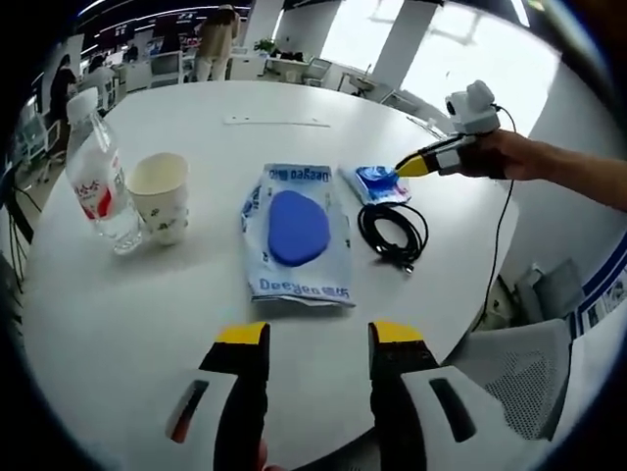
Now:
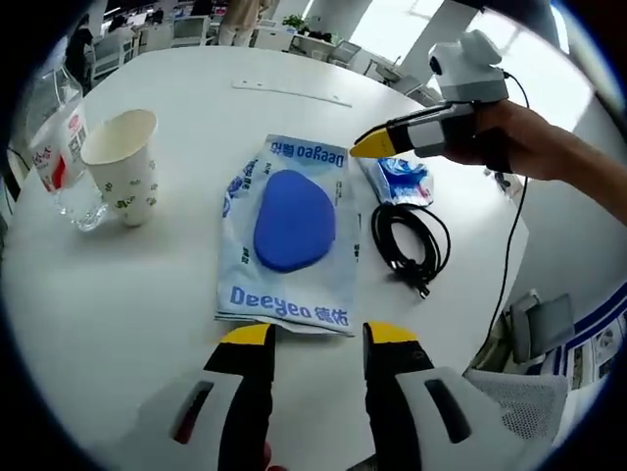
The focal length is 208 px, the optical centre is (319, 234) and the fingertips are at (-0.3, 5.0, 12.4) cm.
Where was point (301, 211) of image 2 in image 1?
[301, 220]
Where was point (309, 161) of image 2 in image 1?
[301, 181]
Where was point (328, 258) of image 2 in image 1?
[327, 252]
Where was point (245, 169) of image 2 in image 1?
[252, 194]
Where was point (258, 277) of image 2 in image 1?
[277, 270]
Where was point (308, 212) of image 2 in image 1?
[306, 220]
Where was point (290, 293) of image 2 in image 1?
[303, 279]
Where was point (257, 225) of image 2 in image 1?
[269, 234]
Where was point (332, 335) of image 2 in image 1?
[337, 305]
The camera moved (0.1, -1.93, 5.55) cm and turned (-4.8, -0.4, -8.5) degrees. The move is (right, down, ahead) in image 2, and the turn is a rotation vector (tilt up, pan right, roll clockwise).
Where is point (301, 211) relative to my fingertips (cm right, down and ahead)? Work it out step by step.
Match in image 1: (301, 220)
Lens distortion: small
Corrected for the turn = (301, 220) rotated by (4.8, 0.4, 8.5) degrees = (306, 200)
Disparity in y = 200 - 211 = -11 px
Pixels from centre = 200 - 234 = -34 px
Depth = (focal length * move down - pixels from centre * move ahead) / disparity = (208 * (-1.93) - (-34) * 5.55) / (-11) = (-401.44 - (-188.7)) / (-11) = -212.74 / (-11) = 19.3 cm
Right of the camera = (x - centre x) * depth / focal length = (301 - 319) * 19.3 / 208 = -1.7 cm
Down from the camera = (y - centre y) * depth / focal length = (211 - 234) * 19.3 / 208 = -2.1 cm
Offset = (right, down, depth) - fingertips = (-1.7, -2.1, 19.3) - (-0.3, 5.0, 12.4) = (-1.4, -7.1, 6.9) cm
Between the fingers? no
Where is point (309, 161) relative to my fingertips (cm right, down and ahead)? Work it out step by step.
Match in image 1: (301, 181)
Lens distortion: small
Corrected for the turn = (301, 181) rotated by (4.8, 0.4, 8.5) degrees = (312, 160)
Disparity in x = 312 - 309 = 3 px, too small to triangulate
Depth ≈ 22.7 cm
Right of the camera ≈ -1.2 cm
Down from the camera ≈ -8.3 cm
Offset = (right, down, depth) - fingertips = (-1.2, -8.3, 22.7) - (-0.3, 5.0, 12.4) = (-0.9, -13.3, 10.3) cm
Between the fingers? no
